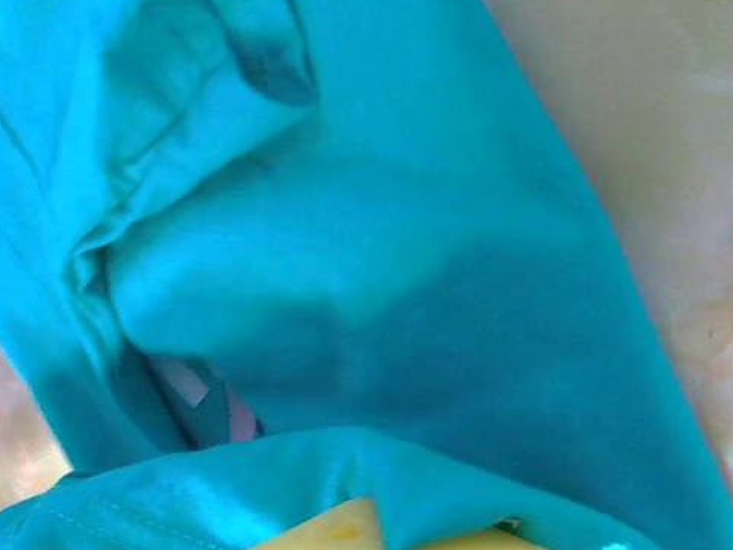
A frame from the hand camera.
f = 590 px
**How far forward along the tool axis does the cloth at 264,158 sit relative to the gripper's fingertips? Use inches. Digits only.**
2.7

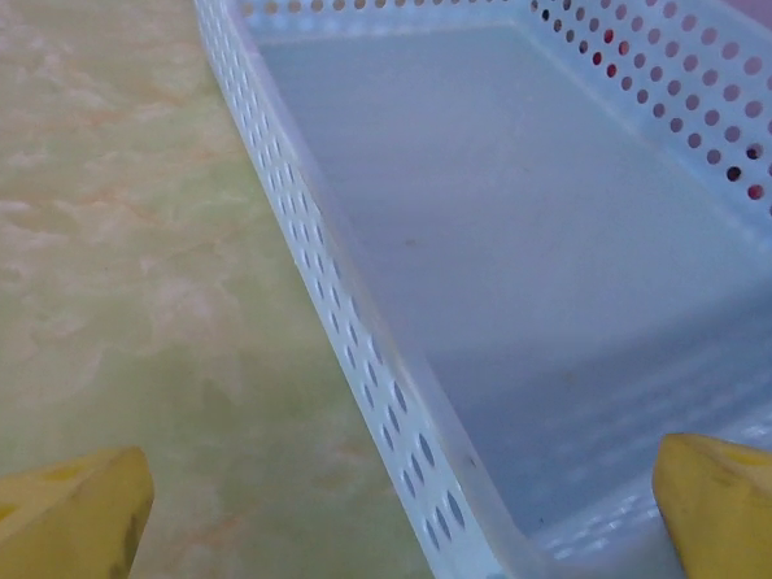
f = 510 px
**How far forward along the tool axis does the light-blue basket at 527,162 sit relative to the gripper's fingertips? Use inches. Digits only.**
8.3

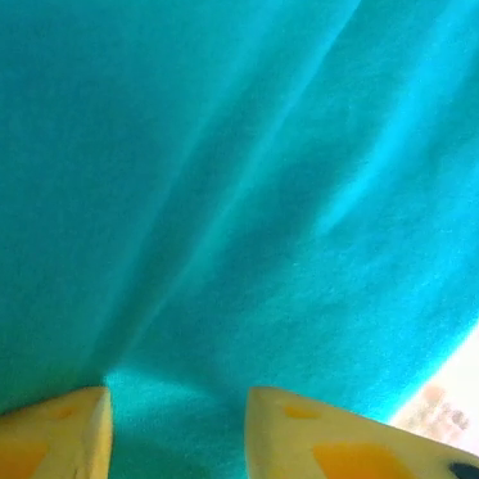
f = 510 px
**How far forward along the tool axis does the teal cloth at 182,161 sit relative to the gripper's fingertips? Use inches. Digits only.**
0.5

